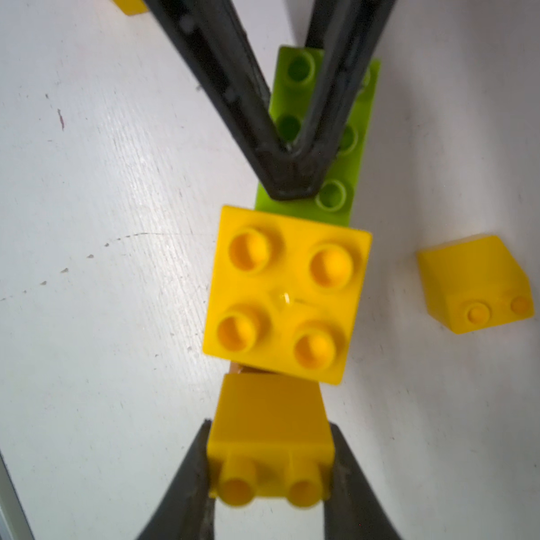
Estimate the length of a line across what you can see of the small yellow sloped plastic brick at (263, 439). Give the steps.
Actual size ≈ 3.0 cm
Endpoints: (208, 439), (333, 440)
Size in pixels = √((333 − 208)² + (440 − 439)²) = 125 px
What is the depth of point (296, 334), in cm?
6.9
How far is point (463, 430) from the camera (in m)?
0.16
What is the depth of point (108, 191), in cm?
16.7
